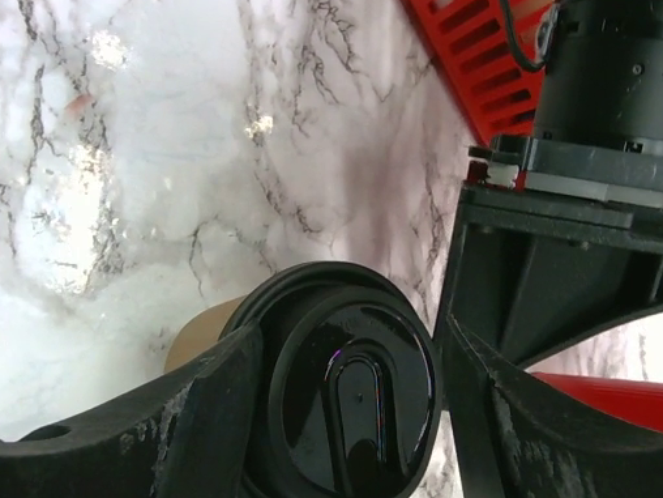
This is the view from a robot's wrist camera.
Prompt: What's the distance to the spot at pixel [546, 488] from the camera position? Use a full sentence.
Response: Relative to the camera, the spot at pixel [546, 488] sits at a depth of 2.4 inches.

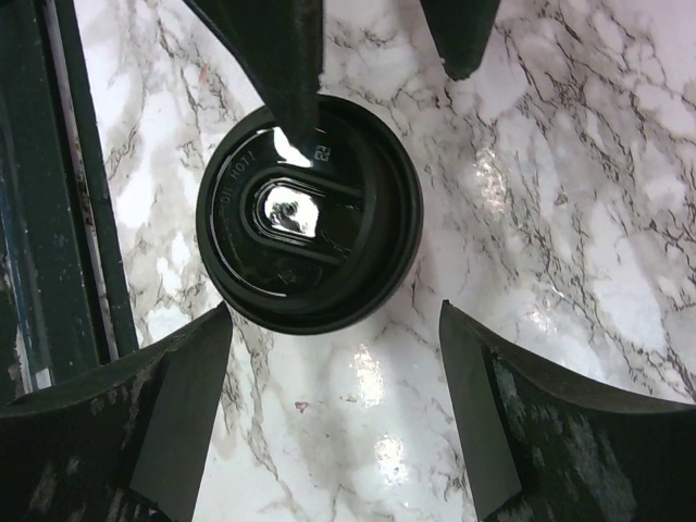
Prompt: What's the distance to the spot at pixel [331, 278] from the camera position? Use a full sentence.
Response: Relative to the camera, the spot at pixel [331, 278] sits at a depth of 5.5 inches.

